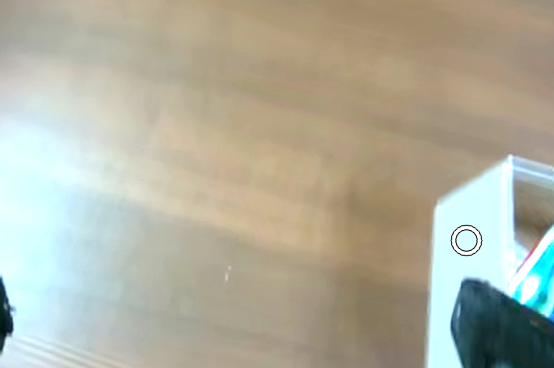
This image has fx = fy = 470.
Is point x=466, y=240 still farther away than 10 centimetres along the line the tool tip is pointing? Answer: Yep
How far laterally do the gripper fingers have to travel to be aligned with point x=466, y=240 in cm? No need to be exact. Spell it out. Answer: Right eighteen centimetres
